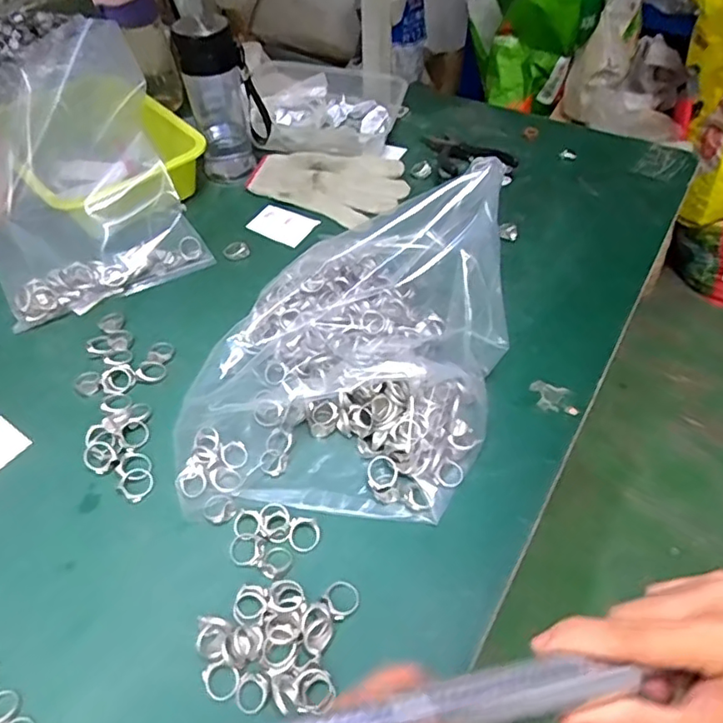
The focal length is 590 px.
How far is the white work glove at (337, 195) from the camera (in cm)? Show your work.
Endpoints: (246, 186), (410, 191)
Actual size ~ 20.9 cm
Size in pixels = sqrt((410 - 246)**2 + (191 - 186)**2) = 164 px
Depth = focal length * actual size / size in pixels = 590 * 20.9 / 164 = 75.2 cm
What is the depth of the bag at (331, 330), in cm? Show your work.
Endpoints: (435, 186), (435, 523)
Actual size ~ 28.7 cm
Size in pixels = 523 - 186 = 337 px
Depth = focal length * actual size / size in pixels = 590 * 28.7 / 337 = 50.2 cm
